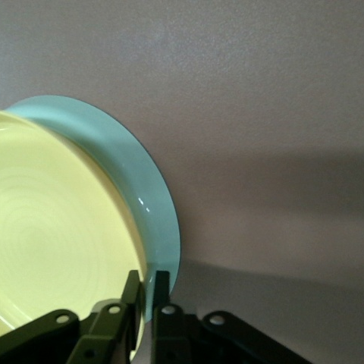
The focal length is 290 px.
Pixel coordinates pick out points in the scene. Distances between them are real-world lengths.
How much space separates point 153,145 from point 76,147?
4.6 centimetres

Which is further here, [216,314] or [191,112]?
[191,112]

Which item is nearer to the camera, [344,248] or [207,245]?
[344,248]

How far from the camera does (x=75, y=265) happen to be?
0.191 meters

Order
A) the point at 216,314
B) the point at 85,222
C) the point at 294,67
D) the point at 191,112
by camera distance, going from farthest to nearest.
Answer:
the point at 85,222 > the point at 191,112 > the point at 294,67 > the point at 216,314

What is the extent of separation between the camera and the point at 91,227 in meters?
0.177

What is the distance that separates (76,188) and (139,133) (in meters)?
0.050

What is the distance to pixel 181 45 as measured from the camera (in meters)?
0.151

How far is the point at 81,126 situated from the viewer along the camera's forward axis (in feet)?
0.574

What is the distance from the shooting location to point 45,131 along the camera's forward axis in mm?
166

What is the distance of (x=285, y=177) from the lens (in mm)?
149

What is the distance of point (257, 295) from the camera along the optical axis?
16.9 centimetres

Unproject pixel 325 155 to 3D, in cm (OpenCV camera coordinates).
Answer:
(6.7, -1.3, 14.0)

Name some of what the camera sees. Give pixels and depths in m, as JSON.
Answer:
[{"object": "green plate", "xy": [148, 186], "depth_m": 0.171}]

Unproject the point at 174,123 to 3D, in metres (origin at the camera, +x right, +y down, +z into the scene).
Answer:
(-0.005, -0.032, 0.161)

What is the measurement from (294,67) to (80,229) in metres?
0.148

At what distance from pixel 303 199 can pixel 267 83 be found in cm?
6.0

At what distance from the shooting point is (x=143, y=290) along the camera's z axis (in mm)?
149
